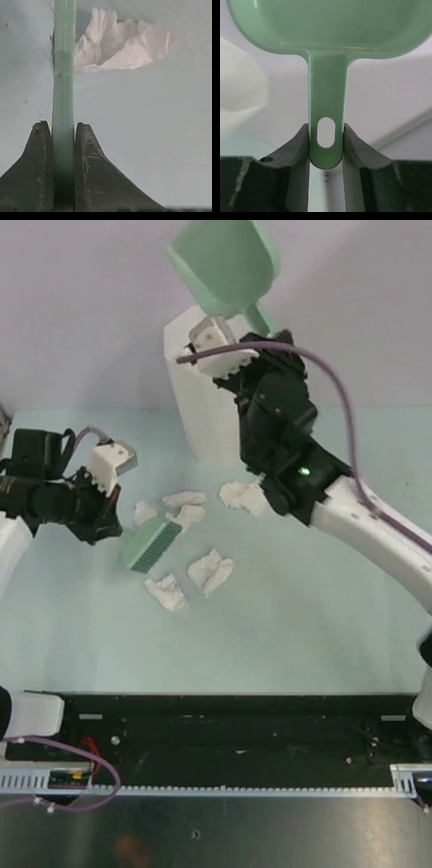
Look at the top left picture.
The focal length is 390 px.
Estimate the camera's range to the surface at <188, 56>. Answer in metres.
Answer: 0.372
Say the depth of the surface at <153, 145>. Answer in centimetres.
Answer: 38.2
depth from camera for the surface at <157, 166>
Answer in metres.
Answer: 0.386
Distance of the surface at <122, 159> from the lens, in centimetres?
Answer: 37.9
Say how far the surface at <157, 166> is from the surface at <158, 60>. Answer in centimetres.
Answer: 10.3
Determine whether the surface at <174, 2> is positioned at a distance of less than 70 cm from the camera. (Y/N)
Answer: Y
